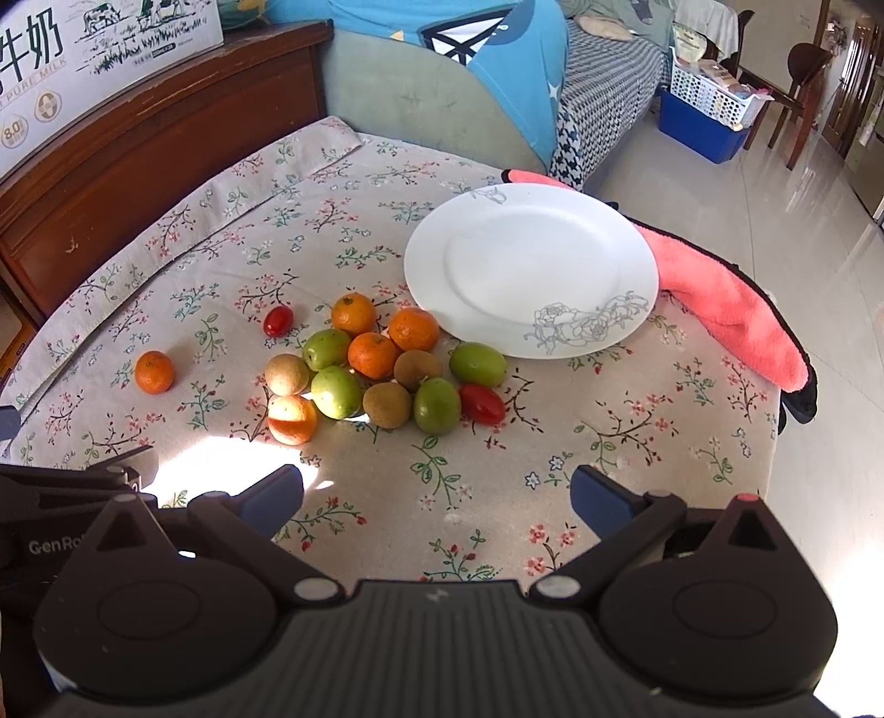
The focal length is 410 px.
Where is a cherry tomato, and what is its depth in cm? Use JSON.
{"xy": [483, 407], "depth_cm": 24.3}
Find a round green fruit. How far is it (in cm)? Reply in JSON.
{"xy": [336, 392], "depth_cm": 23.8}
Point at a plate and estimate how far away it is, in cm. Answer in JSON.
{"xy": [526, 270], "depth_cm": 32.2}
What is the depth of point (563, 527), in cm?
21.6
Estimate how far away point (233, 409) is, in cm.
25.8
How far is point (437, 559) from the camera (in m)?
0.206
